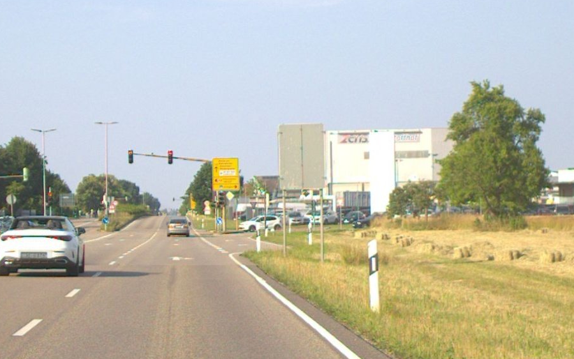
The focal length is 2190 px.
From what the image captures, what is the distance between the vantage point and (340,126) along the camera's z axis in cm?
6820

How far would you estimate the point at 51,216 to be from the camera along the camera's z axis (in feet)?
165

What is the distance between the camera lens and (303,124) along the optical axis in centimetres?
6817

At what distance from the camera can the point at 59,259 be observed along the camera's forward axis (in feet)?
158

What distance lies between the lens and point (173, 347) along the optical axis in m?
23.5

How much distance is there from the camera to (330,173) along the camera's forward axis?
68.2 m

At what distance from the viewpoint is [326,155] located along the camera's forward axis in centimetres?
6814

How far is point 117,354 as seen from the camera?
2236 centimetres

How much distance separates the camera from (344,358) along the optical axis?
71.9 feet
